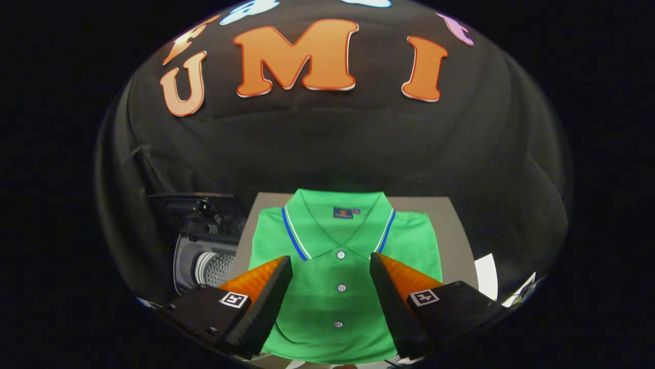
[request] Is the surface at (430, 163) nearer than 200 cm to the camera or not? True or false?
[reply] true
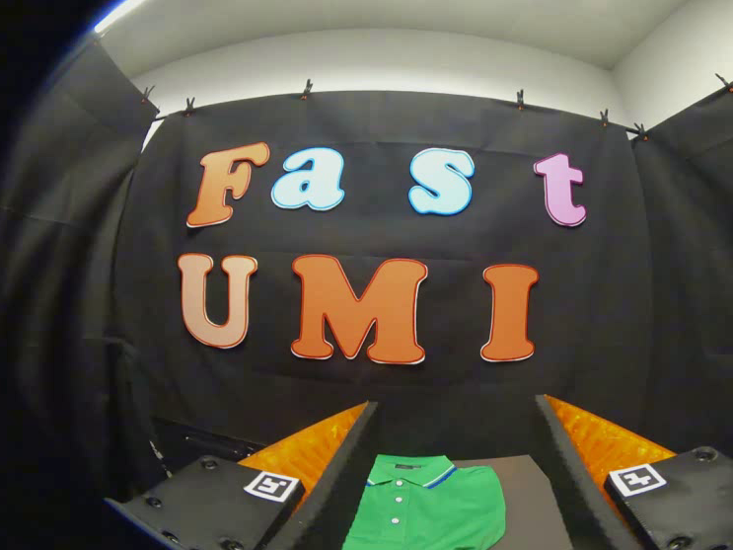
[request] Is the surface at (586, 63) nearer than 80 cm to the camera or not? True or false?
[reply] false
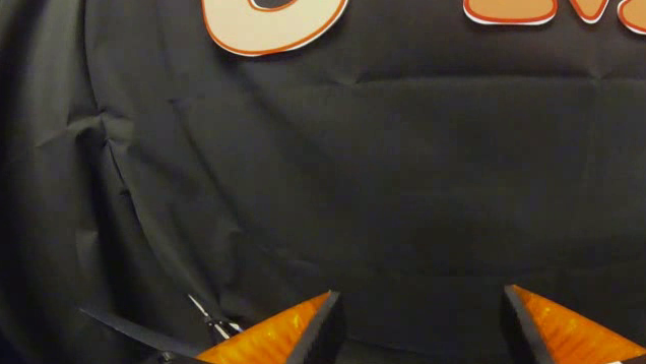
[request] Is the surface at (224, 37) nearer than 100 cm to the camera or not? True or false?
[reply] true
